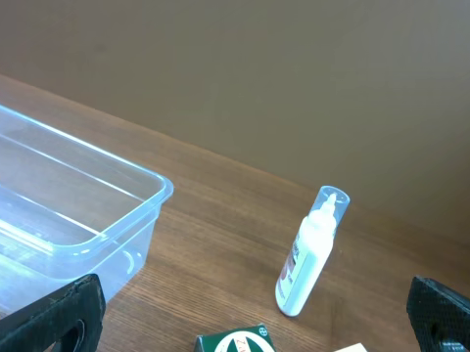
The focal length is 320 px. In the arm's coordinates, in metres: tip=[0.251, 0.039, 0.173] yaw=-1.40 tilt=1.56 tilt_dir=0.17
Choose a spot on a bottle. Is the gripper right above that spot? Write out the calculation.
Bottle: pixel (311, 248)
Where the gripper would land: below the picture
Gap right in the picture ≈ 0.077 m
Gap up in the picture ≈ 0.167 m
Picture right, in the arm's axes = (cos(yaw), sin(yaw)) = (cos(-1.40), sin(-1.40)) = (0.170, -0.985)
Picture up, in the arm's axes = (-sin(yaw), cos(yaw)) = (0.985, 0.170)
Move = gap right × picture right + gap up × picture up = 0.077 × (0.170, -0.985) + 0.167 × (0.985, 0.170) = (0.178, -0.047) m
New position = tip + move = (0.251, 0.039) + (0.178, -0.047) = (0.429, -0.008) m
Distance to move = √(0.178² + (-0.047)²) = 0.184 m
Lined up (within 0.02 m)? 0.184 ≥ 0.02, so no
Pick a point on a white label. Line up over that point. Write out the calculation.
White label: pixel (292, 268)
Where the gripper would land: below the picture
Gap right in the picture ≈ 0.071 m
Gap up in the picture ≈ 0.178 m
Picture right, in the arm's axes = (cos(yaw), sin(yaw)) = (cos(-1.40), sin(-1.40)) = (0.170, -0.985)
Picture up, in the arm's axes = (-sin(yaw), cos(yaw)) = (0.985, 0.170)
Move = gap right × picture right + gap up × picture up = 0.071 × (0.170, -0.985) + 0.178 × (0.985, 0.170) = (0.187, -0.040) m
New position = tip + move = (0.251, 0.039) + (0.187, -0.040) = (0.438, -0.001) m
Distance to move = √(0.187² + (-0.040)²) = 0.191 m
Lined up before the move (within 0.02 m)? 0.191 ≥ 0.02, so no
